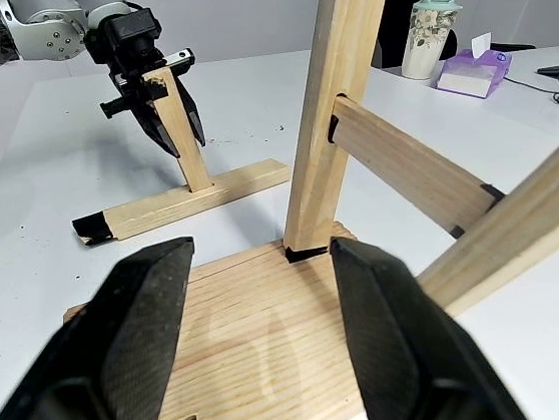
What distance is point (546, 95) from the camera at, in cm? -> 60.1 centimetres
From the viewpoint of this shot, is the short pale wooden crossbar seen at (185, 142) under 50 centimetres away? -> Yes
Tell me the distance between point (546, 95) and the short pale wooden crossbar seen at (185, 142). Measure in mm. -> 692 millimetres
